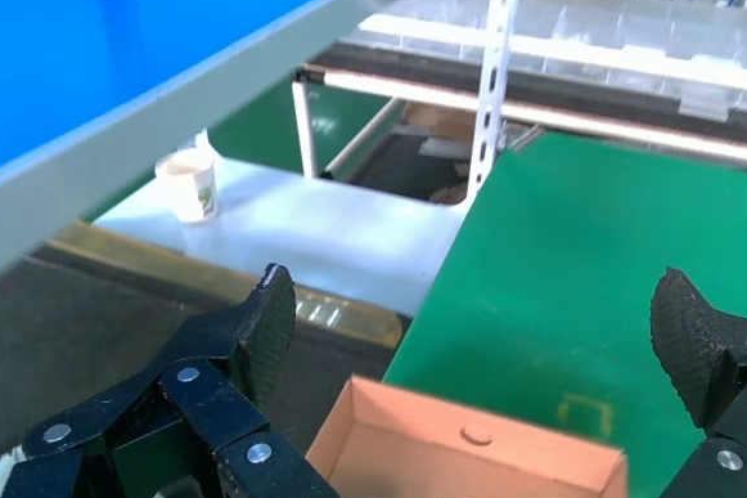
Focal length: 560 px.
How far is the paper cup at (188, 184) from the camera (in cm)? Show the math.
Physical size ≈ 6.7 cm
Edge pixels: (162, 187), (214, 183)
Size in the image = √((214 − 162)² + (187 − 183)²) = 52 px
Distance from the camera = focal length × physical size / size in the image = 560 × 6.7 / 52 = 72.2 cm
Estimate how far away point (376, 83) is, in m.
1.085
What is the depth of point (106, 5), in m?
0.137
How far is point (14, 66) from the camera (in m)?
0.125
